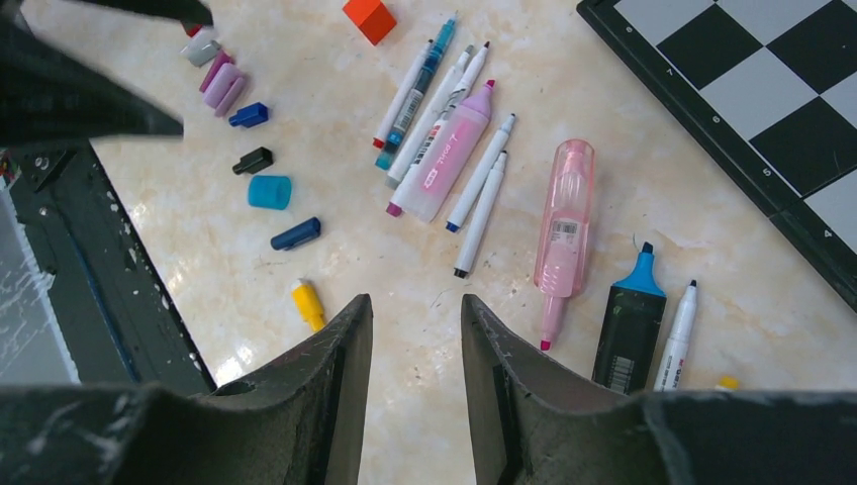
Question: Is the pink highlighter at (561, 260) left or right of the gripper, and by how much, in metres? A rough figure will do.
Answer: 0.08 m to the right

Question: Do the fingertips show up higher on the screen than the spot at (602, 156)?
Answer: no

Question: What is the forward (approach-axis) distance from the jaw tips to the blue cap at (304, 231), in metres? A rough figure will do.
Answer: 0.13 m

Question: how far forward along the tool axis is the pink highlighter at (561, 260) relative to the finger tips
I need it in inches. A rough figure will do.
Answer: 3 in

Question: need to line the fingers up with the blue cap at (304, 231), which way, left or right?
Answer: left

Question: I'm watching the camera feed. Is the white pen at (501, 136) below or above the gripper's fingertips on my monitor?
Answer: above

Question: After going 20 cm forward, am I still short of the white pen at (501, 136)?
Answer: no

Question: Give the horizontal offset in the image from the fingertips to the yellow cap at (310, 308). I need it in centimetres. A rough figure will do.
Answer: 8 cm to the left

